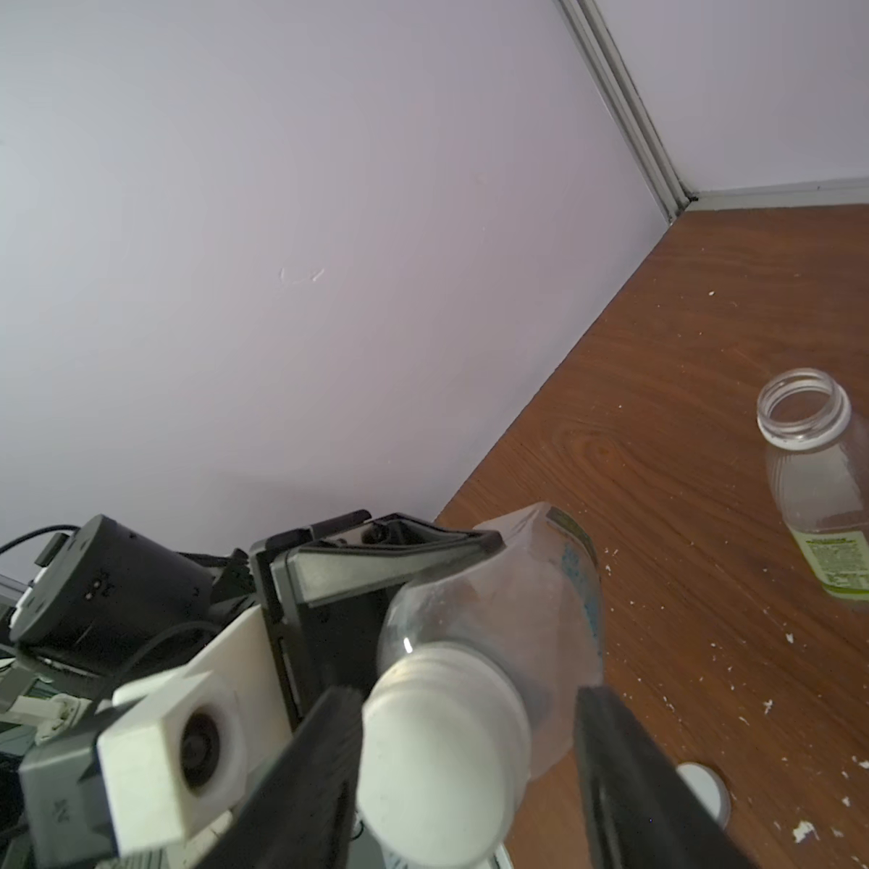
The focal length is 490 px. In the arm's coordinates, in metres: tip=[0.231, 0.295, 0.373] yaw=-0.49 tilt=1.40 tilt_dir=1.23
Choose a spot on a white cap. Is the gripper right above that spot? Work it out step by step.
White cap: pixel (445, 755)
Spot straight below the gripper: (499, 742)
Gap right in the image ≈ -0.012 m
Gap up in the image ≈ -0.002 m
Image right, in the arm's axes = (cos(yaw), sin(yaw)) = (cos(-0.49), sin(-0.49)) = (0.882, -0.471)
Image up, in the arm's axes = (-sin(yaw), cos(yaw)) = (0.471, 0.882)
Move = gap right × image right + gap up × image up = -0.012 × (0.882, -0.471) + (-0.002) × (0.471, 0.882) = (-0.012, 0.004) m
Target = tip + move = (0.231, 0.295) + (-0.012, 0.004) = (0.219, 0.299) m
Distance to move = √((-0.012)² + 0.004²) = 0.013 m
Lined up (within 0.02 m)? 0.013 < 0.02, so yes
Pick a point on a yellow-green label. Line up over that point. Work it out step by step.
Yellow-green label: pixel (840, 559)
Spot straight below the gripper: (499, 742)
Gap right in the image ≈ 0.090 m
Gap up in the image ≈ 0.149 m
Image right, in the arm's axes = (cos(yaw), sin(yaw)) = (cos(-0.49), sin(-0.49)) = (0.882, -0.471)
Image up, in the arm's axes = (-sin(yaw), cos(yaw)) = (0.471, 0.882)
Move = gap right × image right + gap up × image up = 0.090 × (0.882, -0.471) + 0.149 × (0.471, 0.882) = (0.150, 0.089) m
Target = tip + move = (0.231, 0.295) + (0.150, 0.089) = (0.381, 0.384) m
Distance to move = √(0.150² + 0.089²) = 0.174 m
Lined up before the move (within 0.02 m)? 0.174 ≥ 0.02, so no
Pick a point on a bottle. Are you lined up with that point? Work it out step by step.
Bottle: pixel (830, 463)
Spot straight below the gripper: (499, 742)
Gap right in the image ≈ 0.106 m
Gap up in the image ≈ 0.153 m
Image right, in the arm's axes = (cos(yaw), sin(yaw)) = (cos(-0.49), sin(-0.49)) = (0.882, -0.471)
Image up, in the arm's axes = (-sin(yaw), cos(yaw)) = (0.471, 0.882)
Move = gap right × image right + gap up × image up = 0.106 × (0.882, -0.471) + 0.153 × (0.471, 0.882) = (0.166, 0.085) m
Target = tip + move = (0.231, 0.295) + (0.166, 0.085) = (0.397, 0.380) m
Distance to move = √(0.166² + 0.085²) = 0.186 m
Lined up (within 0.02 m)? 0.186 ≥ 0.02, so no
